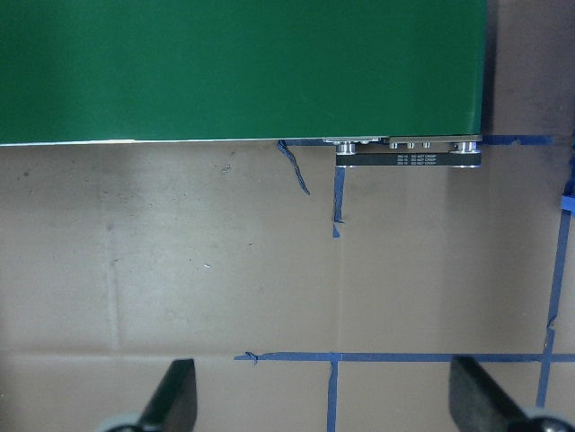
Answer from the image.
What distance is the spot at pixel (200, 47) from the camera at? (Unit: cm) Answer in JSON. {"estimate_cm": 34.5}
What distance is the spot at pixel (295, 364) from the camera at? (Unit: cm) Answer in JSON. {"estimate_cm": 47.3}
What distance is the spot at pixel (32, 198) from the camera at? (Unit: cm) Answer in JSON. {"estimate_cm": 44.2}
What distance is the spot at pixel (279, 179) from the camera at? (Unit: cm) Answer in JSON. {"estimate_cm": 43.5}
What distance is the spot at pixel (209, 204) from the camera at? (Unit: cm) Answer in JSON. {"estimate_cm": 44.1}
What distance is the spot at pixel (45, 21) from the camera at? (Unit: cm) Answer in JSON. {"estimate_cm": 34.4}
